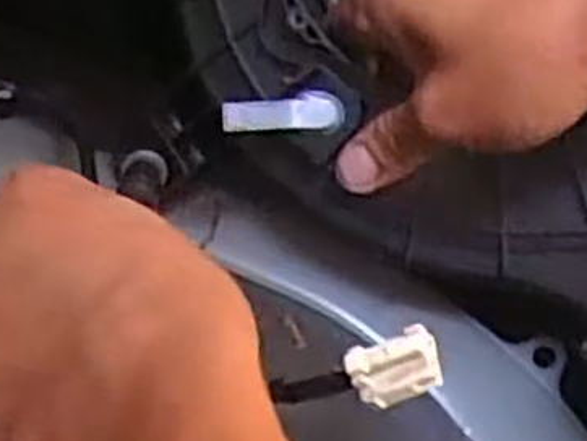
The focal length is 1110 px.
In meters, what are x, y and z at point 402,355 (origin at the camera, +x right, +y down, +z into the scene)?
(0.030, 0.037, 0.306)

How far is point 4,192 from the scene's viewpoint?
10.85 inches

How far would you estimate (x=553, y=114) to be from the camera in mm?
348

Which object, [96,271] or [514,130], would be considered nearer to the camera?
[96,271]

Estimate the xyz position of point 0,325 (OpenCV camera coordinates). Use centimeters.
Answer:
(-6.3, 2.2, 24.2)

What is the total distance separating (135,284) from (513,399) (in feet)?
0.835

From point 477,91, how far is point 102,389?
196mm

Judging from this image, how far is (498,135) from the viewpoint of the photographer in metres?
0.357

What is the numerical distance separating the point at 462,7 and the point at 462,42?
1.2cm

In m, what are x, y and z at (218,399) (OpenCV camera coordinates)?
(-0.013, 0.030, 0.189)

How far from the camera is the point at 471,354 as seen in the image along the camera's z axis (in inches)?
17.46

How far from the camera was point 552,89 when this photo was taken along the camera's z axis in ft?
1.123

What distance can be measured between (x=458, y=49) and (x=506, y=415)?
0.539 feet

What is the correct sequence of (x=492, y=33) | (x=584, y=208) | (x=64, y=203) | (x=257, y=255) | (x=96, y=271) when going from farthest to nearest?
1. (x=257, y=255)
2. (x=584, y=208)
3. (x=492, y=33)
4. (x=64, y=203)
5. (x=96, y=271)

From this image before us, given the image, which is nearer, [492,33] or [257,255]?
[492,33]

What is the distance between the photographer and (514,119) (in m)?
0.352

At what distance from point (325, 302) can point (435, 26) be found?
0.135 m

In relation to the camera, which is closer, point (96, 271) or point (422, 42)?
point (96, 271)

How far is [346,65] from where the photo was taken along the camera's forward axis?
41.0cm

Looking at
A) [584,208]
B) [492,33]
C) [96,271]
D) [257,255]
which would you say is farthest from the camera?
[257,255]

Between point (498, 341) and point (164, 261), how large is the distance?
23.2cm

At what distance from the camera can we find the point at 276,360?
454 millimetres

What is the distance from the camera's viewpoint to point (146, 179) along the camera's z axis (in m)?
0.450
